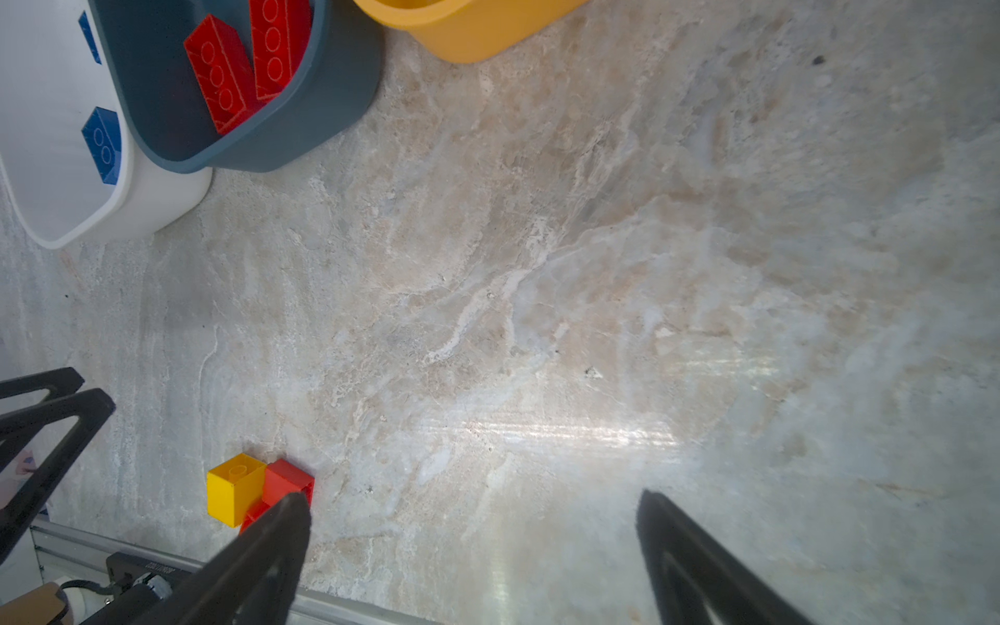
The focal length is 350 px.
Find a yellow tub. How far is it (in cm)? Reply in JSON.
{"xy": [463, 29], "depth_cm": 16.2}
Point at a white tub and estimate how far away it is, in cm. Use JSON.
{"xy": [71, 187], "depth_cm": 30.0}
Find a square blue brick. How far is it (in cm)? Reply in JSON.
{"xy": [102, 131], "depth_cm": 29.2}
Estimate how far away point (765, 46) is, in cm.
15.8
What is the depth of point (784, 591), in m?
0.184
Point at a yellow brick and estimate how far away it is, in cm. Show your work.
Pixel: (234, 480)
Edges: (207, 474), (258, 500)
Size in the image = sqrt((258 - 207)**2 + (500 - 474)**2) = 57 px
Actual size ~ 4.5 cm
Distance = focal length * actual size / size in the image = 350 * 4.5 / 57 = 27.6 cm
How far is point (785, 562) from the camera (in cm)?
18.2
